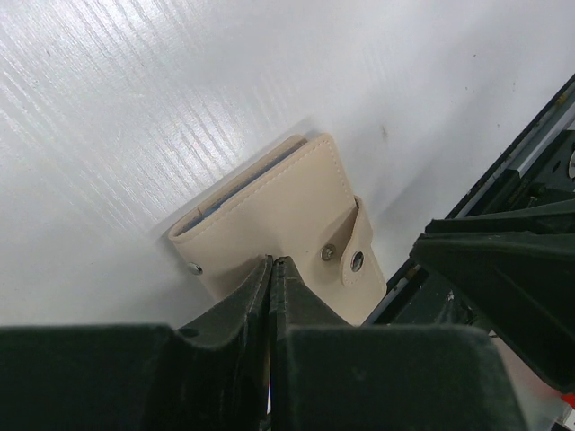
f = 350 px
Distance from the jaw tips to the tan card holder near <292, 206> along the approach axis (inches)? Return JSON.
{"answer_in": 0.8}
What lateral offset separates the tan card holder near <292, 206> from the gripper's fingertips (inches)? Return JSON. Count right as positive.
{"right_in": 0.3}
